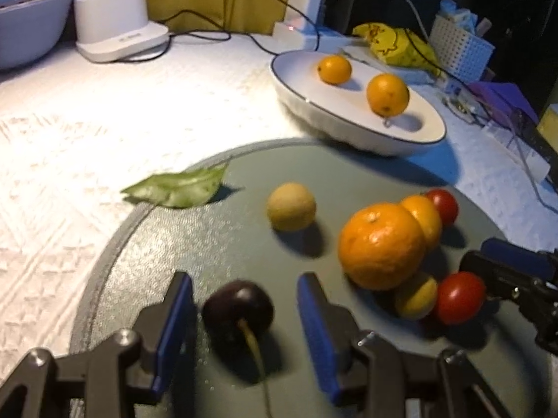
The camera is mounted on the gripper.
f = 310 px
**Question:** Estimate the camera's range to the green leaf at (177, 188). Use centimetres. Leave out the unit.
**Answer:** 16.9

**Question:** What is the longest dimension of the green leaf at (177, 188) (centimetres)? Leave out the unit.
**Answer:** 5.7

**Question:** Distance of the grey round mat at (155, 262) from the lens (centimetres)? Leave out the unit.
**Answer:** 13.9

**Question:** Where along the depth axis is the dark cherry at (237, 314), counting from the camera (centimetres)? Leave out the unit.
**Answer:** 10.8

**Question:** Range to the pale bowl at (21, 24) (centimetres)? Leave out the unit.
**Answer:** 20.2

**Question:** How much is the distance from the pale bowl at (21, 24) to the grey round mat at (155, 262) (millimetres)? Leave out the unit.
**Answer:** 282

